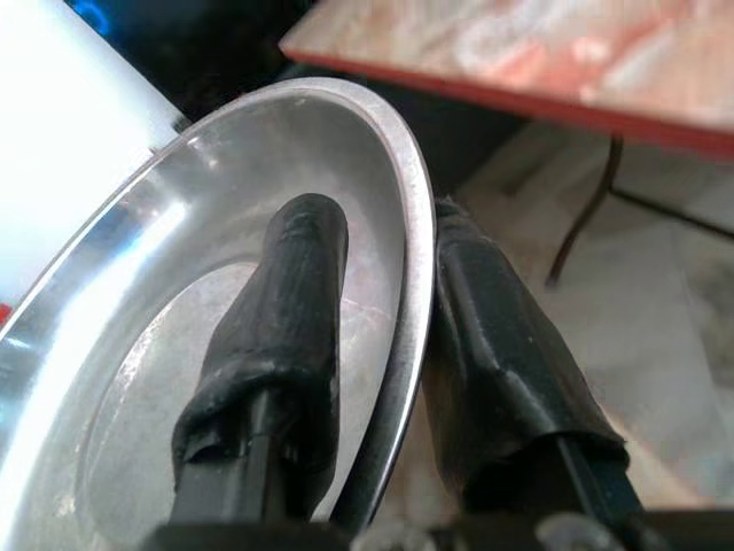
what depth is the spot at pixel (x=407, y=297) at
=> around 71 millimeters
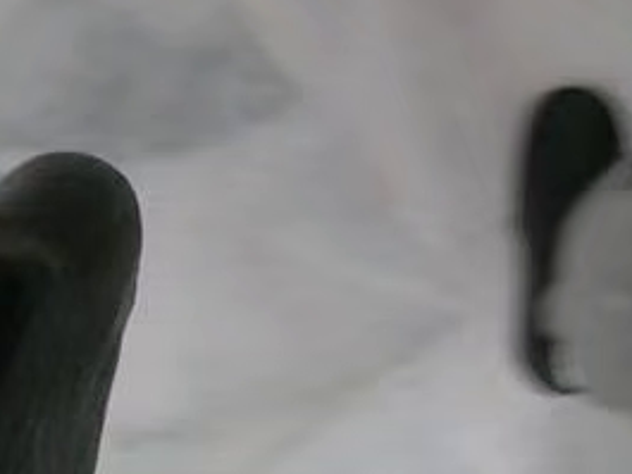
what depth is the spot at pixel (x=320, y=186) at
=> around 604 millimeters
